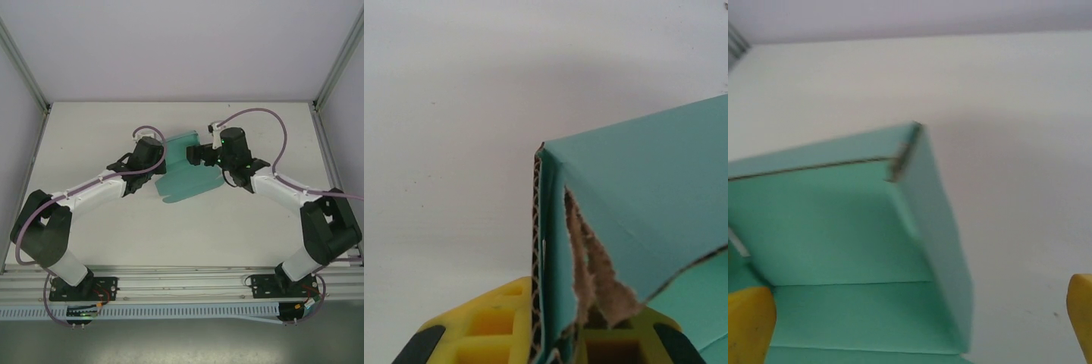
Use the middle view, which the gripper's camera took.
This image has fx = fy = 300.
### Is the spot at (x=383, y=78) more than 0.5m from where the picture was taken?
No.

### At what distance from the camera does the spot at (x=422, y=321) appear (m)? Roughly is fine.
0.19m.

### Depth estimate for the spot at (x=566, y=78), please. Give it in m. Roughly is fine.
0.29m.

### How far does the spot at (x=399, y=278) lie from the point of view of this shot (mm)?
195mm.

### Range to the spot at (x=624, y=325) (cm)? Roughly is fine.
6cm.

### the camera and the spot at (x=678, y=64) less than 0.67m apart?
Yes.

